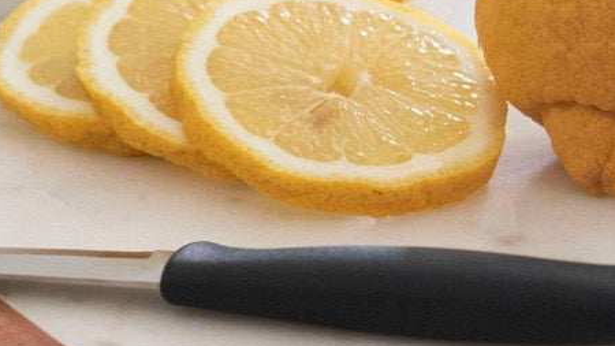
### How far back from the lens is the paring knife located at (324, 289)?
57.3 cm.

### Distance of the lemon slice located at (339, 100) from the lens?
61.4 cm.

